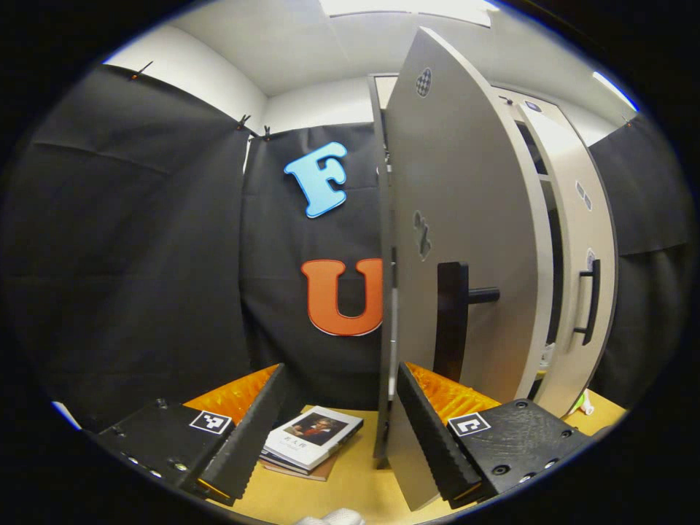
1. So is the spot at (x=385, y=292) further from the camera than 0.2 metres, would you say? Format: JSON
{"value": true}
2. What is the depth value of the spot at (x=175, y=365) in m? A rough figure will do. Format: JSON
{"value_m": 0.51}
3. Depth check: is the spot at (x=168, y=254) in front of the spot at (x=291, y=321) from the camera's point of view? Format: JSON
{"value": true}
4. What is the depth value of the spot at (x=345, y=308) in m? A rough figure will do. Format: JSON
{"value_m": 0.82}
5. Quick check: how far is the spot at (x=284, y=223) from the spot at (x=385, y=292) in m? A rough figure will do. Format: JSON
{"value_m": 0.66}
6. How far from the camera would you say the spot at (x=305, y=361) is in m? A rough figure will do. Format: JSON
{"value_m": 0.82}
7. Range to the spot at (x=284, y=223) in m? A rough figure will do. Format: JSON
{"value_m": 0.86}
